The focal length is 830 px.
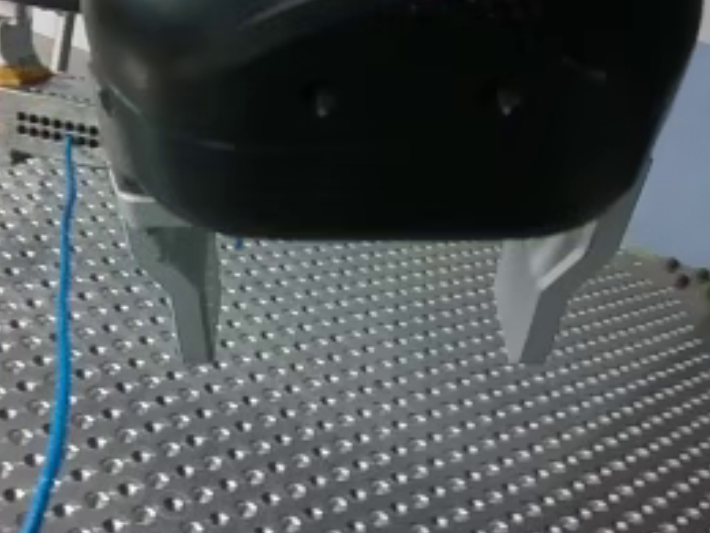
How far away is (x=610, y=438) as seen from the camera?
501 mm

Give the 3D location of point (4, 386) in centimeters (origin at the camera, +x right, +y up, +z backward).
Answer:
(-15.7, -5.4, -36.1)

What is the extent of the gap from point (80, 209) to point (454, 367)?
0.250 metres

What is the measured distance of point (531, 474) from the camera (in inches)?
17.50

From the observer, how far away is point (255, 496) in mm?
361

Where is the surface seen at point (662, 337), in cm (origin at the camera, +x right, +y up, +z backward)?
(22.9, -5.4, -64.0)

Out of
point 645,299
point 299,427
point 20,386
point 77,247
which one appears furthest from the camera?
point 645,299

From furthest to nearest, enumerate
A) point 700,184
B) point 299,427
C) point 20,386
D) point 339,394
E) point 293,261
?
point 700,184
point 293,261
point 339,394
point 299,427
point 20,386

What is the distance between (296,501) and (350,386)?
0.315ft

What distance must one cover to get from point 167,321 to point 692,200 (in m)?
0.734

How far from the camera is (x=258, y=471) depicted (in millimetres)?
375

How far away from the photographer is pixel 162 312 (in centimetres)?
44.9

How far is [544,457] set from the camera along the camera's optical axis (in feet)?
1.514

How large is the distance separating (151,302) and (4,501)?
16.1 cm

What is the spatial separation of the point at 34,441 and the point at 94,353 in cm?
7.3

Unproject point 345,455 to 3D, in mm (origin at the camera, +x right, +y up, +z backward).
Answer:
(-5, -93, -405)

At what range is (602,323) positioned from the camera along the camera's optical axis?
24.57 inches

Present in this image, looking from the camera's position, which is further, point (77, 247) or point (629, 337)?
point (629, 337)

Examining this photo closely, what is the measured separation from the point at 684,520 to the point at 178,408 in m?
0.279

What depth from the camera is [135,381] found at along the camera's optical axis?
0.395 m

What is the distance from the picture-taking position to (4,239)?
0.455m

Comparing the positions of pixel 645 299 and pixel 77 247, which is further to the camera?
pixel 645 299

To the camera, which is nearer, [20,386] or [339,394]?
[20,386]
